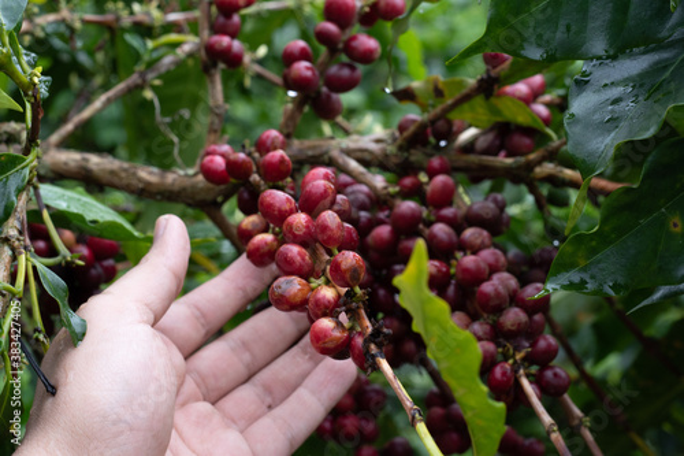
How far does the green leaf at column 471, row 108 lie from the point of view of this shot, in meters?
0.405

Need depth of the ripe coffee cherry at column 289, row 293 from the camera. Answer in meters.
0.333

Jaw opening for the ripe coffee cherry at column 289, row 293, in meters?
0.013

